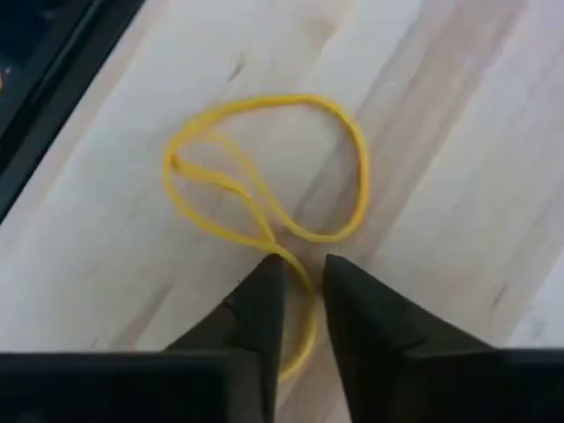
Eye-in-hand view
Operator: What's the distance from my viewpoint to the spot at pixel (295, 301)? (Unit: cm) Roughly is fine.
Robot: Roughly 9 cm.
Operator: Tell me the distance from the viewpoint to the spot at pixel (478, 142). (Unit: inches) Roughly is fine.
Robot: It's about 4 in away.
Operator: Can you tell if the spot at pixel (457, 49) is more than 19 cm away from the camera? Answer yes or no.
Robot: No
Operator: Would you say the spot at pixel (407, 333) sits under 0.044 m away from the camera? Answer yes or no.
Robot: No
